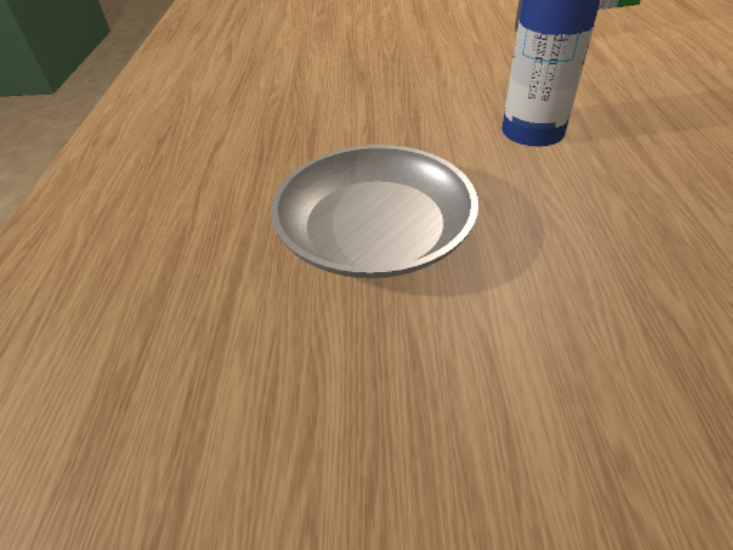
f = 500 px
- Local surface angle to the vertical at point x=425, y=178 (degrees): 50°
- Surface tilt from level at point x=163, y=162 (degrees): 0°
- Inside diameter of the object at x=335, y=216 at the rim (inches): 4.8 inches
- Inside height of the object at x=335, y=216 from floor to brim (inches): 0.7 inches
